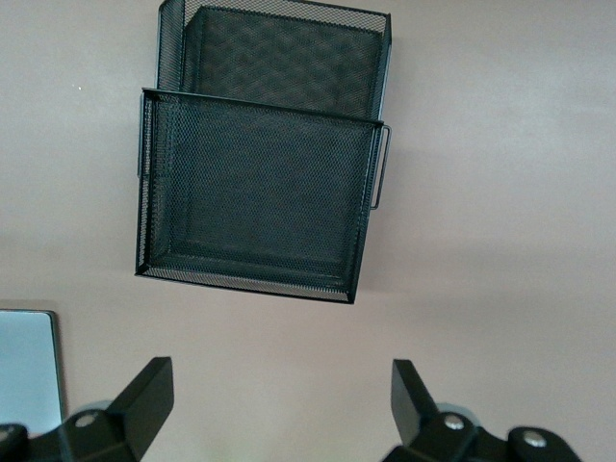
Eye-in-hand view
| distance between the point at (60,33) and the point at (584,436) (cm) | 100.8 |
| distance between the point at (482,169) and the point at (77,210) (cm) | 59.6 |
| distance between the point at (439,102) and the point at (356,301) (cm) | 31.2 |
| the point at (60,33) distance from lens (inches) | 19.7 |
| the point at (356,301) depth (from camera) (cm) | 57.2 |
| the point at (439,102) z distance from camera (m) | 0.515 |
